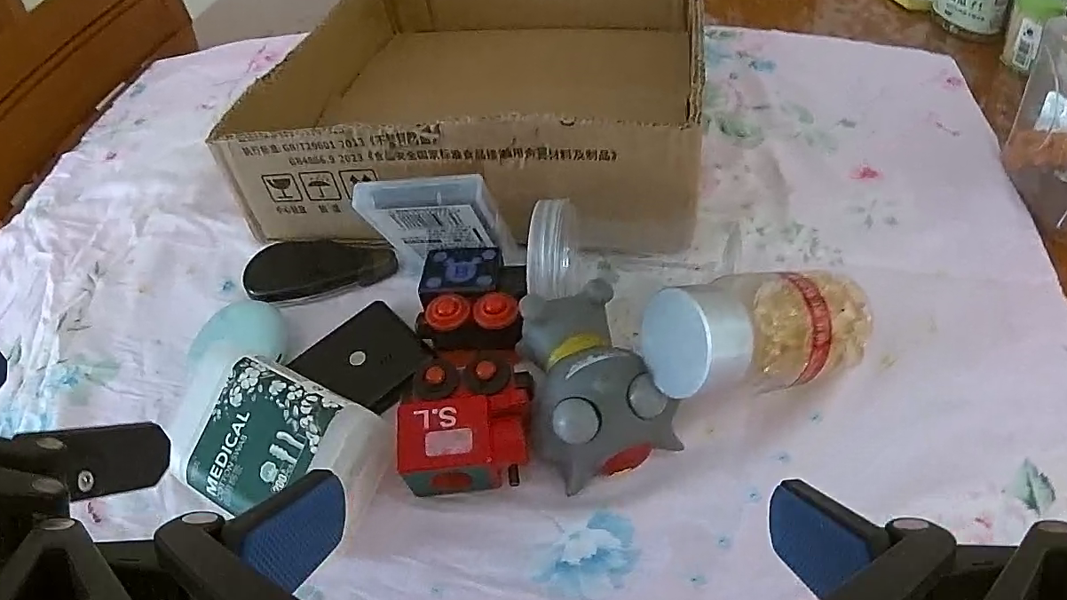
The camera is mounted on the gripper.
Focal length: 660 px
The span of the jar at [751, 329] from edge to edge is 4.3 cm.
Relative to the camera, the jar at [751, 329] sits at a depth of 21.9 cm.
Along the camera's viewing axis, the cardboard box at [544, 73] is 43.1 cm out.
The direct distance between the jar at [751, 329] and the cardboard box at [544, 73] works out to 28.6 cm.
